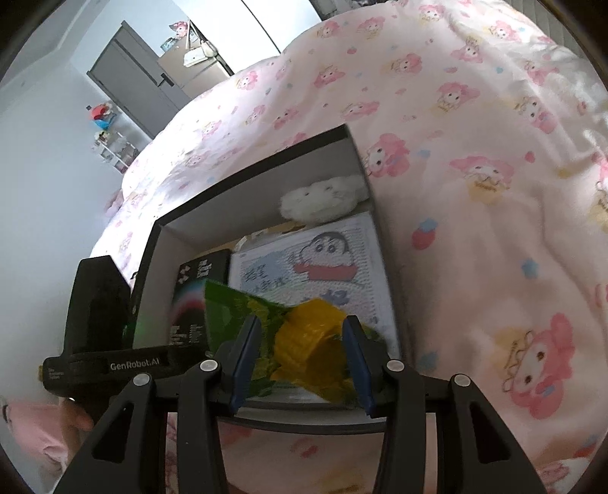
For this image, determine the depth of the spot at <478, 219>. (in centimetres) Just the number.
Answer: 17.7
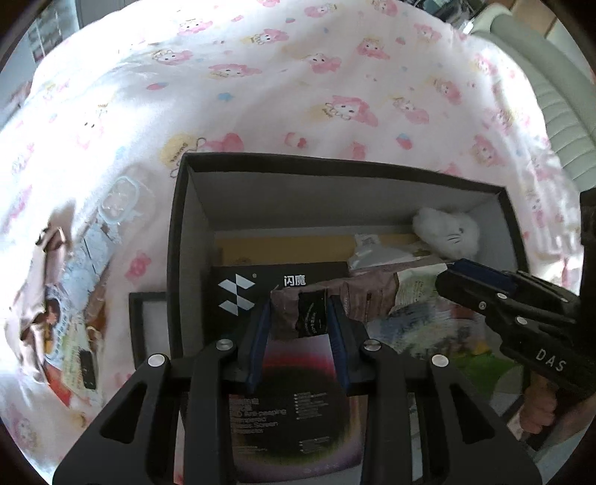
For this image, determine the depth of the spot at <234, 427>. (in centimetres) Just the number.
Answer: 12.0
